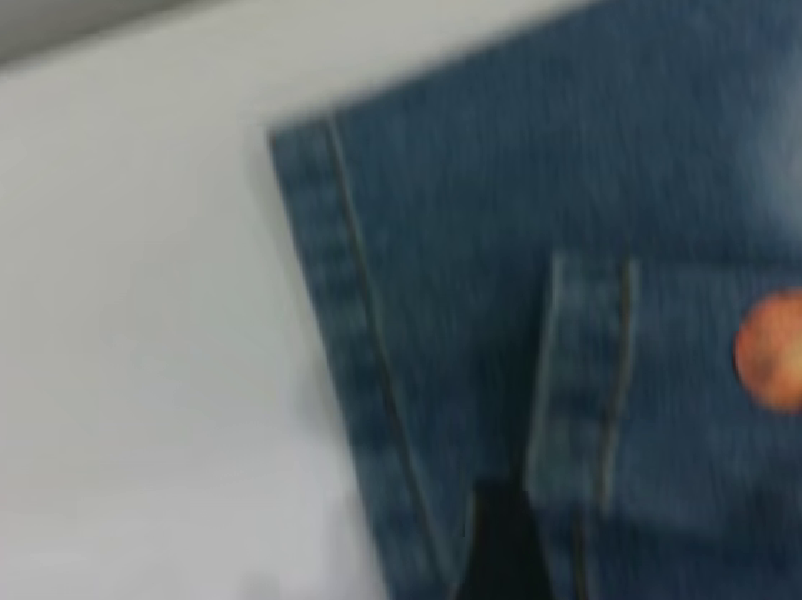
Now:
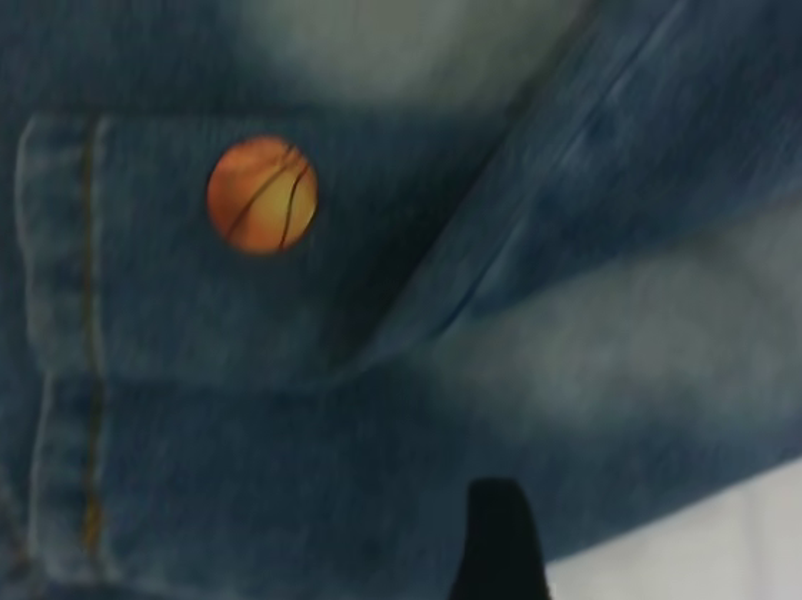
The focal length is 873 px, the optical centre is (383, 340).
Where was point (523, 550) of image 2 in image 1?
on the gripper
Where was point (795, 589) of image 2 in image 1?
out of view
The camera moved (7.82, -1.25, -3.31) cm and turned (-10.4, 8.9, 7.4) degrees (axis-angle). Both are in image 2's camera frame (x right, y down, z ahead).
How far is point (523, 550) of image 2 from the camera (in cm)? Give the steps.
Match in image 1: it moves with the camera, so can't triangulate
Depth ≈ 10.4 cm
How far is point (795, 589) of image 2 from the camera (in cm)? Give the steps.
Match in image 1: out of view, so can't triangulate
Depth ≈ 19.9 cm
